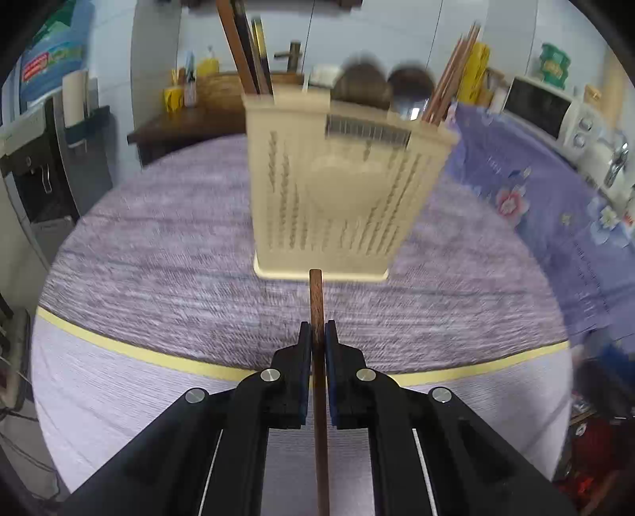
Point (176, 123) further away than point (464, 291)?
A) Yes
B) No

A

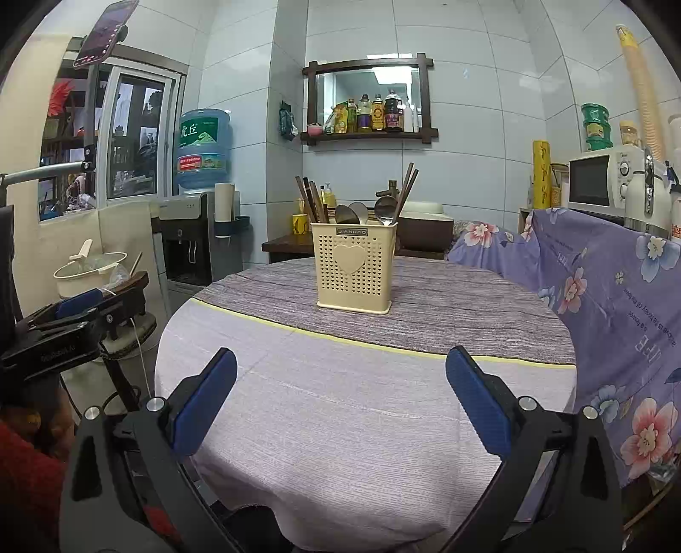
Point (503, 183) further away than point (213, 384)?
A) Yes
B) No

A

